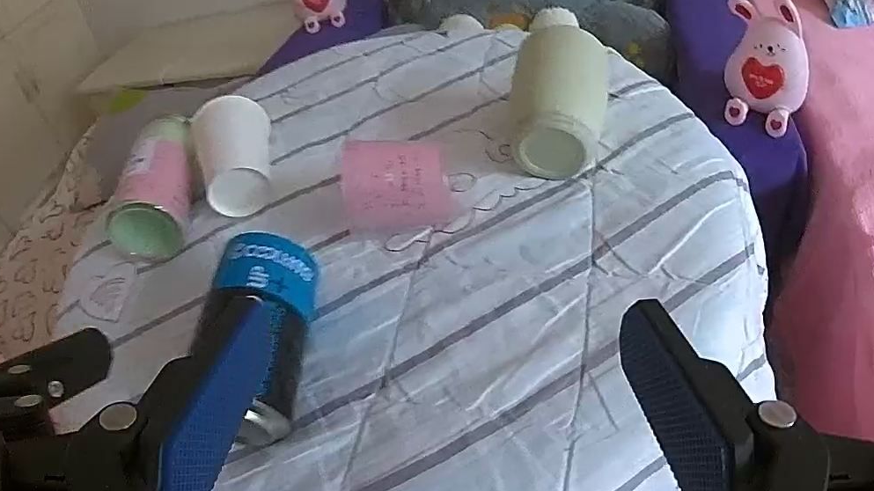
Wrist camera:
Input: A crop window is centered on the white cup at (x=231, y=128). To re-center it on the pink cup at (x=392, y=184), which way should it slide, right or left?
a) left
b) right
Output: b)
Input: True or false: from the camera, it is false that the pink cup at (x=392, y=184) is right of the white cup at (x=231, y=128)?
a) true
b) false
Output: b)
